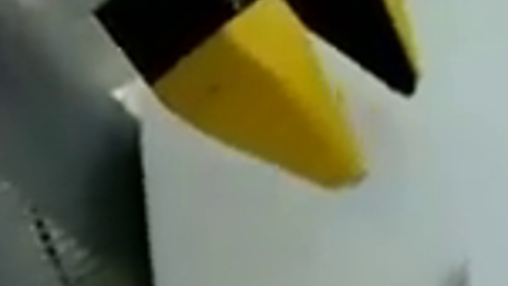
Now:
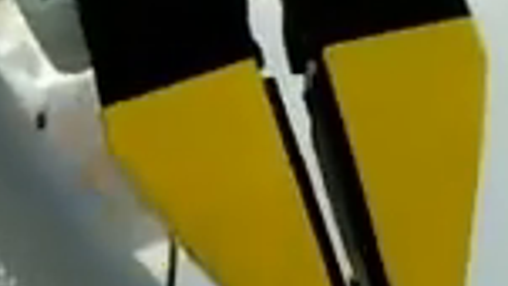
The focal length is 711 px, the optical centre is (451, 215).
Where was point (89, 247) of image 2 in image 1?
[11, 48]
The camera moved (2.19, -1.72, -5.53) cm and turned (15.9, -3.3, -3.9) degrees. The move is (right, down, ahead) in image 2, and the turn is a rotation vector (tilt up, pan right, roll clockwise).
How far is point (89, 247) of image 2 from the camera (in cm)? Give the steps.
Same point in image 1: (11, 48)
Lens distortion: too large to triangulate
Estimated depth: about 23.3 cm
